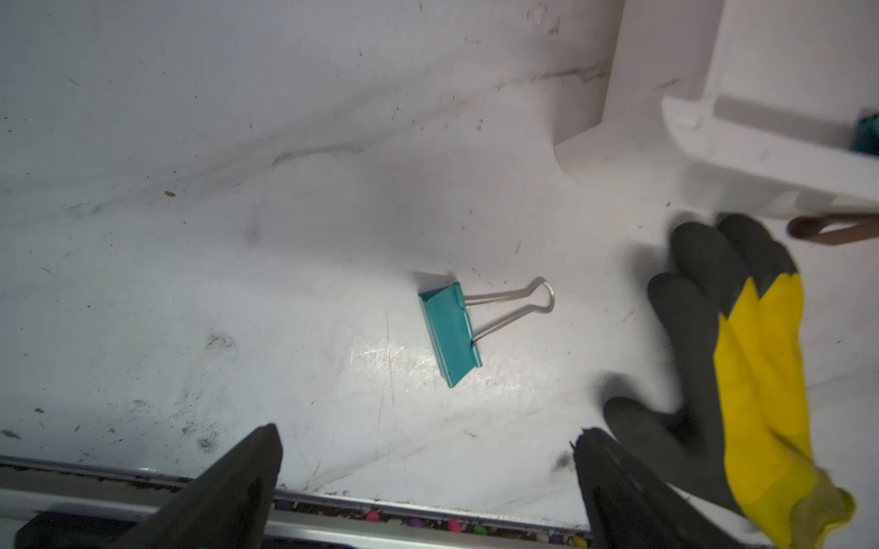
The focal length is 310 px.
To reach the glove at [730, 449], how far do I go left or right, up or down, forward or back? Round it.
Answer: 18 cm to the right, 8 cm down and 6 cm forward to reach the glove.
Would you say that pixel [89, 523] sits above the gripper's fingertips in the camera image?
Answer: No.
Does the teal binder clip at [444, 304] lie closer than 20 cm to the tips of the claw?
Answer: yes
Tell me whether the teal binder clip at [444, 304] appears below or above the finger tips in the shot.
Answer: In the shot, the teal binder clip at [444, 304] is above the finger tips.
